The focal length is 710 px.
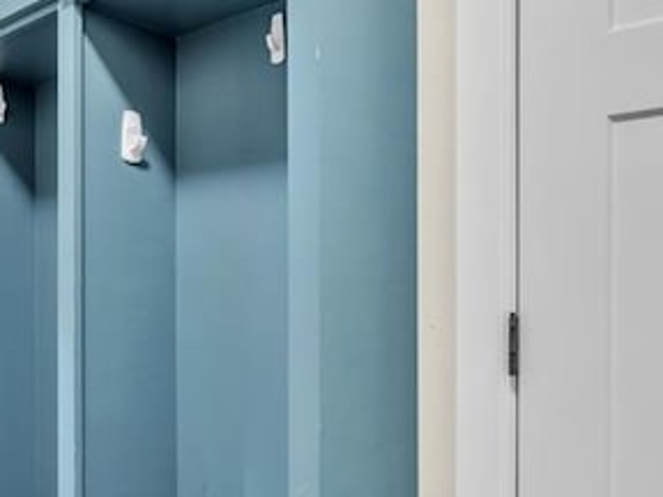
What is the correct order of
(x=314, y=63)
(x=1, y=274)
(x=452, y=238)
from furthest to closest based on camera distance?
(x=1, y=274) > (x=452, y=238) > (x=314, y=63)

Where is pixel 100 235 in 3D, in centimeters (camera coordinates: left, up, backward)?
(45, 3, -133)

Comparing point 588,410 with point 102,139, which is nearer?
point 588,410

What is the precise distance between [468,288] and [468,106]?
29 cm

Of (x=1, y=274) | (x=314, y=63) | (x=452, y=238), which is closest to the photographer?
(x=314, y=63)

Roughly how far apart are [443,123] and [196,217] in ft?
1.80

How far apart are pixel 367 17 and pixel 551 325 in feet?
1.74

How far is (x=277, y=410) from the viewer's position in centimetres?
139

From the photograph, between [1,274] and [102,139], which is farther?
[1,274]

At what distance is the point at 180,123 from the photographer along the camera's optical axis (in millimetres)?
1525

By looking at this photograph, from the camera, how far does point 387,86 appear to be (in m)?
1.16

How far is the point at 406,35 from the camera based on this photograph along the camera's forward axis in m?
1.22

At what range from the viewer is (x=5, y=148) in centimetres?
175

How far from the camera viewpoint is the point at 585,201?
108 centimetres

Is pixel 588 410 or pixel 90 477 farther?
pixel 90 477

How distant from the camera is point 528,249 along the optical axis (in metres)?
1.12

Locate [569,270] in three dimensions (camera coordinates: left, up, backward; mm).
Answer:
(-329, -34, -1085)

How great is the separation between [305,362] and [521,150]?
0.46 metres

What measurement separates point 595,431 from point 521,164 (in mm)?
398

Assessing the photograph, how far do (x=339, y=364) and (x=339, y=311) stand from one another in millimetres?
76

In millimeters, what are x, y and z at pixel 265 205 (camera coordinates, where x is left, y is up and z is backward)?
(136, 84, -1419)

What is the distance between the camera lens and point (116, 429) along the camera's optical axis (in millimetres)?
1342

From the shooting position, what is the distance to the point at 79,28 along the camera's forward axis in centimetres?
132
